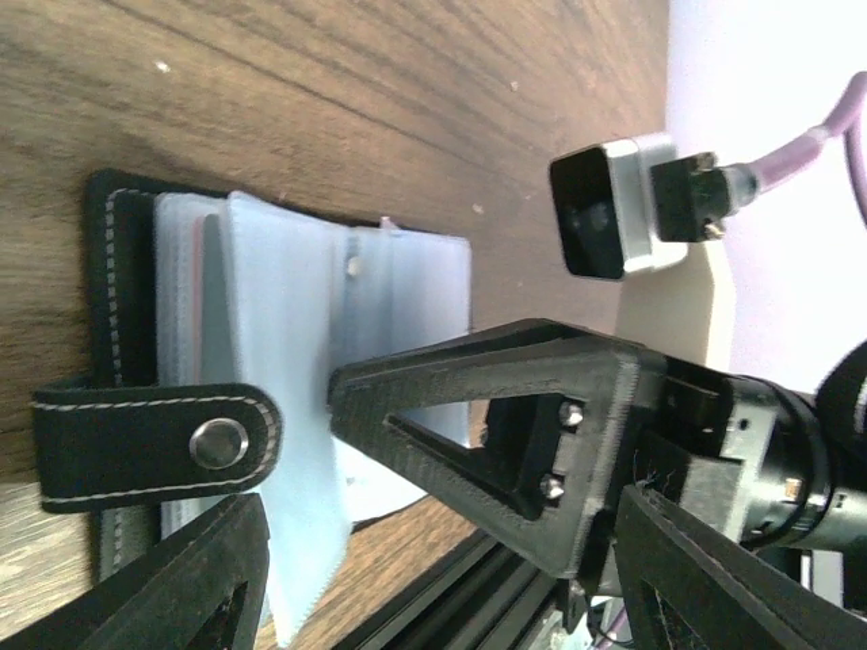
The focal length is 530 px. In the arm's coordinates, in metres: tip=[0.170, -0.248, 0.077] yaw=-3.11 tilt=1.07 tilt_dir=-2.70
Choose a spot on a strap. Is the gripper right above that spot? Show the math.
Strap: at (115, 447)
Spot straight below the gripper: (200, 459)
Gap right in the image ≈ -0.031 m
Gap up in the image ≈ 0.014 m
Image right, in the arm's axes = (cos(yaw), sin(yaw)) = (cos(-3.11), sin(-3.11)) = (-1.000, -0.032)
Image up, in the arm's axes = (-sin(yaw), cos(yaw)) = (0.032, -1.000)
Move = gap right · image right + gap up · image up = -0.031 · (-1.000, -0.032) + 0.014 · (0.032, -1.000) = (0.031, -0.013) m
New position = tip + move = (0.170, -0.248) + (0.031, -0.013) = (0.201, -0.261) m
Distance to move = √(0.031² + (-0.013)²) = 0.034 m
Lined up (within 0.02 m)? 0.034 ≥ 0.02, so no
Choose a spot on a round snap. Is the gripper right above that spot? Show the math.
Round snap: at (218, 443)
Spot straight below the gripper: (200, 459)
Gap right in the image ≈ -0.016 m (measured parallel to the ground, though from here the point appears right of the landing spot)
Gap up in the image ≈ 0.012 m
Image right, in the arm's axes = (cos(yaw), sin(yaw)) = (cos(-3.11), sin(-3.11)) = (-1.000, -0.032)
Image up, in the arm's axes = (-sin(yaw), cos(yaw)) = (0.032, -1.000)
Move = gap right · image right + gap up · image up = -0.016 · (-1.000, -0.032) + 0.012 · (0.032, -1.000) = (0.016, -0.011) m
New position = tip + move = (0.170, -0.248) + (0.016, -0.011) = (0.186, -0.259) m
Distance to move = √(0.016² + (-0.011)²) = 0.019 m
Lined up (within 0.02 m)? 0.019 < 0.02, so yes
